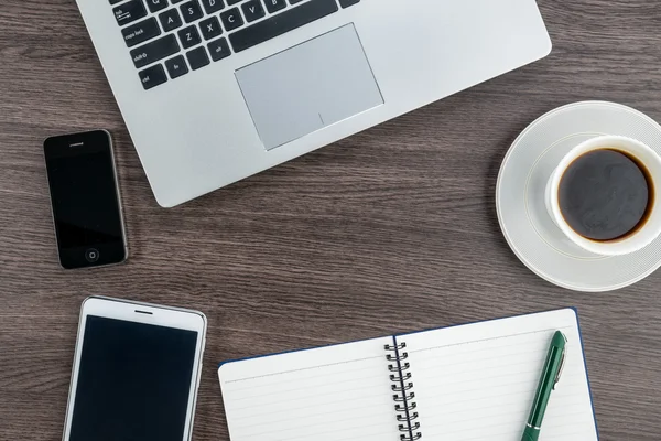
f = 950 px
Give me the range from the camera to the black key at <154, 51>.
74.6 cm.
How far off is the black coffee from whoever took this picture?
75.4 cm.
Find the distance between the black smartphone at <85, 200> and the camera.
79.3 cm.
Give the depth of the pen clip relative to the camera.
78.5 cm.
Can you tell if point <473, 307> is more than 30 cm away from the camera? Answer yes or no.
Yes.
